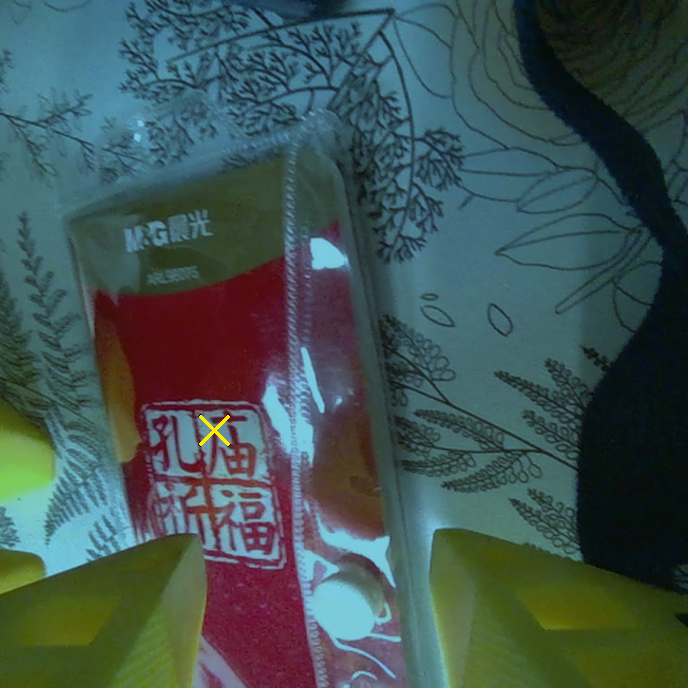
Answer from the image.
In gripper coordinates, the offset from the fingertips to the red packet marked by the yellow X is 0.8 inches left, 0.2 inches up and 1.1 inches forward.
